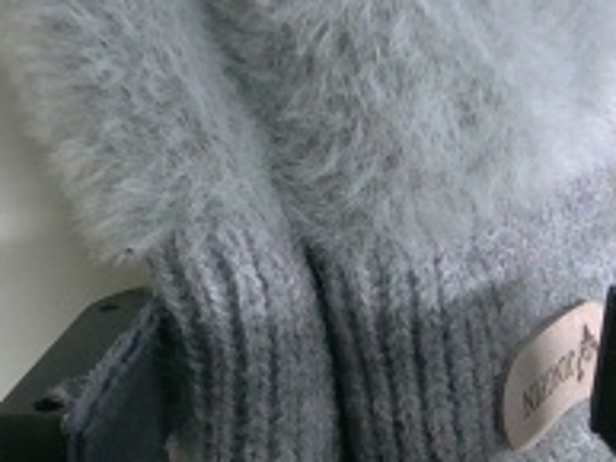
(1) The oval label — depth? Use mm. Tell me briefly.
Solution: I'd say 128 mm.
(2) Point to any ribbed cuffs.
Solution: [400, 418]
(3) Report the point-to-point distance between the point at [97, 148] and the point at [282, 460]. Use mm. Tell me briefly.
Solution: About 58 mm apart.
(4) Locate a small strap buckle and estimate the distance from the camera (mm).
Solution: I can't find the small strap buckle in this picture.
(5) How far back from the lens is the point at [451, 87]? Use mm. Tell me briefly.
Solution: It's 115 mm away.
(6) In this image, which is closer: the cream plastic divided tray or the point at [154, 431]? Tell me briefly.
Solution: I can't answer that: there isn't a cream plastic divided tray in the photo.
